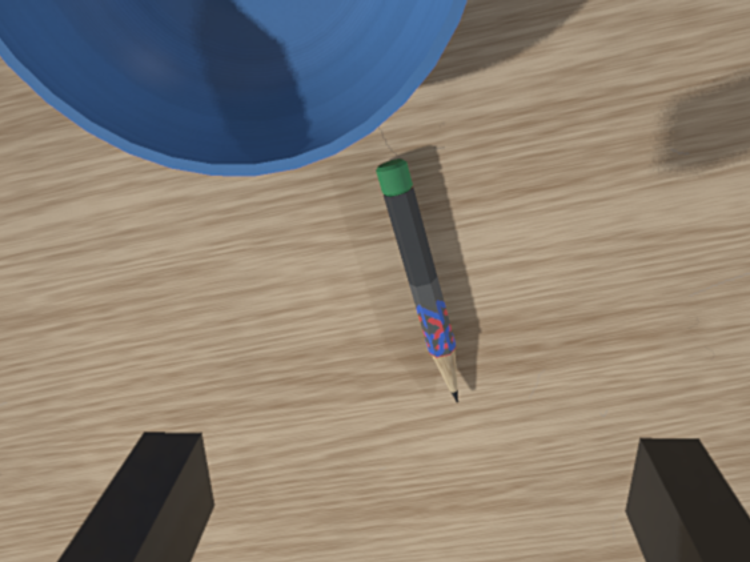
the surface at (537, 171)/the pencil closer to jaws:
pencil
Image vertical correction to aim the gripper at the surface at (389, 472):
down
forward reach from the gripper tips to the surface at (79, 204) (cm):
10
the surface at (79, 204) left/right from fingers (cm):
left 11
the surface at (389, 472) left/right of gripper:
left
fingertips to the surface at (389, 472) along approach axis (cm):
10
